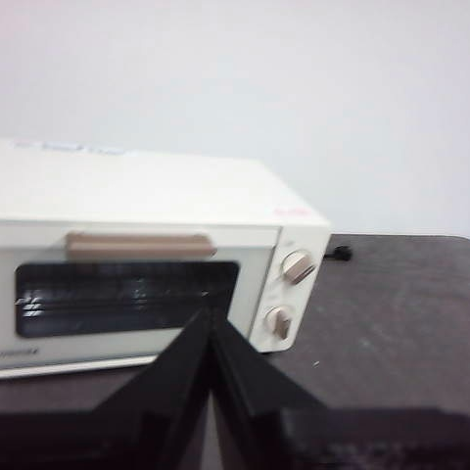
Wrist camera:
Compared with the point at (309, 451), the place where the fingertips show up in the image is higher.
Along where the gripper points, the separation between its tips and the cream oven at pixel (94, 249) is 245 mm.
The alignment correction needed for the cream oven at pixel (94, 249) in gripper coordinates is 99 mm left and 72 mm down.
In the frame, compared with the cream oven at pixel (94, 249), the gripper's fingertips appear lower.
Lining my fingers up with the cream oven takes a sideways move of 99 mm left.
